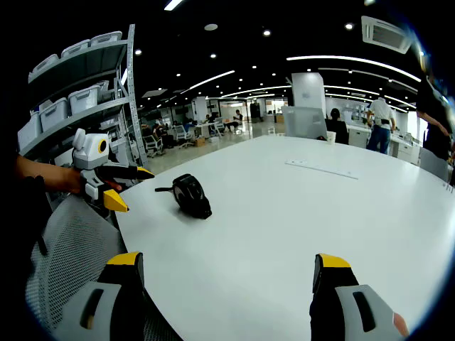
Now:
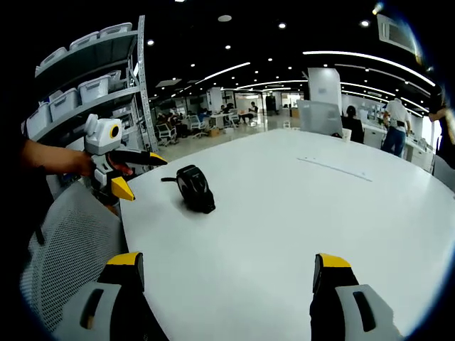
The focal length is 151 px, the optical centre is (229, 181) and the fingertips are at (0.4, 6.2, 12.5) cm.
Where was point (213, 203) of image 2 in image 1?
[209, 209]
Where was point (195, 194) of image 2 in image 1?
[193, 201]
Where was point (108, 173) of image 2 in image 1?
[99, 187]
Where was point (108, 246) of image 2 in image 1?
[108, 254]
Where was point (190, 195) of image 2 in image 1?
[187, 203]
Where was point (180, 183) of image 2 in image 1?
[177, 192]
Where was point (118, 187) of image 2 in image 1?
[111, 199]
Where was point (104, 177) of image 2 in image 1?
[96, 191]
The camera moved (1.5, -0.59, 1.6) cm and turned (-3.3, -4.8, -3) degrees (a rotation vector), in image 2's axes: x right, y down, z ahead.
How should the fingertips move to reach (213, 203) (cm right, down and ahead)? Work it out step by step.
In image 1: (209, 209)
Lens distortion: small
Corrected for the turn = (209, 209) rotated by (3.3, 4.8, 3) degrees = (221, 199)
Shift in x = 221 − 213 = 8 px, too small to triangulate
Estimated depth ≈ 31.2 cm
Right of the camera ≈ -3.3 cm
Down from the camera ≈ 4.7 cm
From the fingertips = (right, down, depth) − fingertips = (-3.3, 4.7, 31.2) − (0.4, 6.2, 12.5) = (-3.7, -1.5, 18.7) cm
Is that point where the fingertips would close? no
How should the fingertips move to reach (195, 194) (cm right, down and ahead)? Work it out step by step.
In image 1: (193, 201)
Lens distortion: too large to triangulate
Estimated depth ≈ 29.0 cm
Right of the camera = (x − centre x) × depth / focal length = (195 − 229) × 29.0 / 151 = -6.5 cm
Down from the camera = (y − centre y) × depth / focal length = (194 − 181) × 29.0 / 151 = 2.5 cm
From the fingertips = (right, down, depth) − fingertips = (-6.5, 2.5, 29.0) − (0.4, 6.2, 12.5) = (-6.9, -3.7, 16.5) cm
Is that point where the fingertips would close? no
